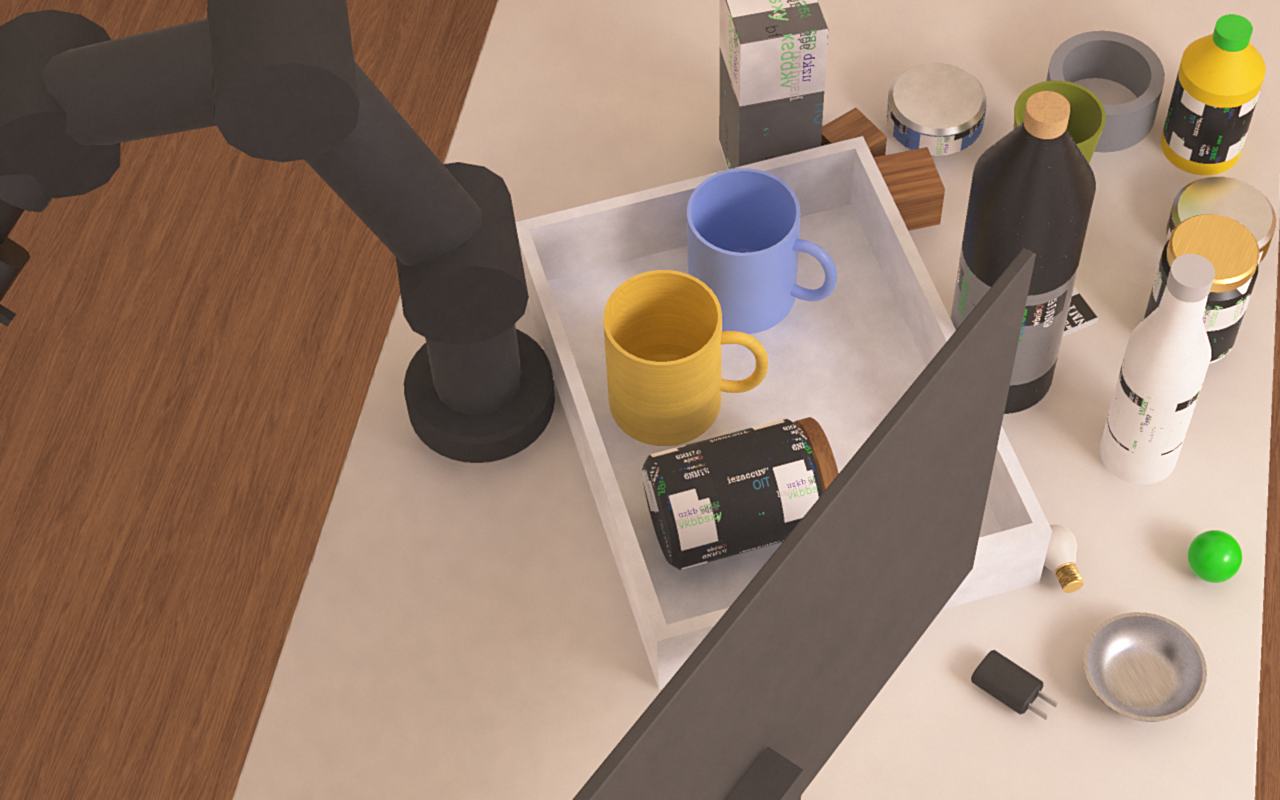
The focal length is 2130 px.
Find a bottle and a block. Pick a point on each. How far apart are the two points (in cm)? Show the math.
Bottle: pixel (1160, 379), depth ≈ 154.5 cm
Block: pixel (914, 186), depth ≈ 177.2 cm
Difference in the image plane ≈ 22.0 cm
Depth difference = 177.2 - 154.5 = 22.7 cm
Straight-line distance = sqrt(difference in the image plane^2 + depth difference^2) = sqrt(22.0^2 + 22.7^2) = 31.6 cm
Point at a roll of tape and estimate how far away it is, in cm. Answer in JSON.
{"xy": [1120, 68], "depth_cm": 188.1}
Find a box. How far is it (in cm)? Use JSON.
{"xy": [770, 78], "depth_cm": 171.0}
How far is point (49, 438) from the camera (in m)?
2.80
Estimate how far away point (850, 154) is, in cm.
176.7
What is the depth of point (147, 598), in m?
2.66
